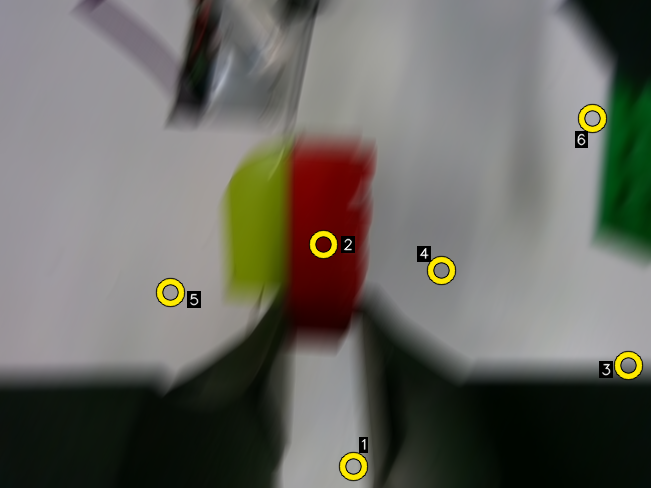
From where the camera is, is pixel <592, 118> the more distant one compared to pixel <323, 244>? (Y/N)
Y
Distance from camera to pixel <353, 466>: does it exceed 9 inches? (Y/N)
Y
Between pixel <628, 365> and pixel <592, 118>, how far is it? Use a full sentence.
The distance from pixel <592, 118> to pixel <628, 365> is 6.9 inches.
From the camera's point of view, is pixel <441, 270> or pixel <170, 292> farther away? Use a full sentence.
For pixel <170, 292> versus pixel <441, 270>, the deeper object is pixel <170, 292>.
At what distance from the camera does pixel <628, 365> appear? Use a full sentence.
Seen from the camera, pixel <628, 365> lies at a depth of 10.4 inches.
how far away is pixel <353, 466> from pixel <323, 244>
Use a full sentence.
From pixel <323, 244> to pixel <353, 466> it is 10.0 inches.
